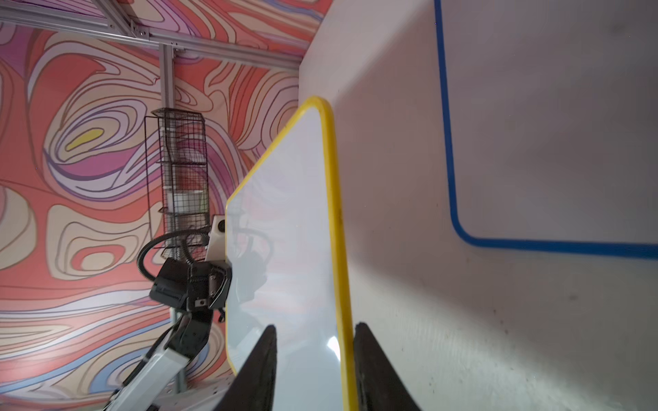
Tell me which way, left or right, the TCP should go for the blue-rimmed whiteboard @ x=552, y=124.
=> Right
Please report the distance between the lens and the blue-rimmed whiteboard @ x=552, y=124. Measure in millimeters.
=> Approximately 119 millimetres
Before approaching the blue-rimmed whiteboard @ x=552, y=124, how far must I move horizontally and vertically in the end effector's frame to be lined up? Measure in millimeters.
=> Right: 120 millimetres / up: 70 millimetres
